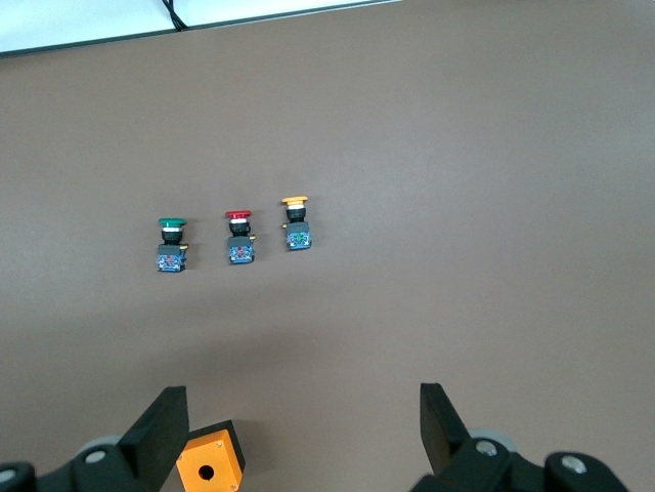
1. need distance the point at 86,58 to the point at 139,239
Answer in centimetres.
28.0 centimeters
2. I want to know how far the point at 121,334 is from the camera. Answer in centimetres.
60.3 centimeters
3. Looking at this photo, what's the depth of the point at 584,369, in centimetres?
63.2 centimeters
4. what depth is the point at 139,239 at
Answer in centimetres.
59.9 centimeters
5. How far is the point at 131,405 from me, looking through this camera, in centimetres?
60.7 centimeters
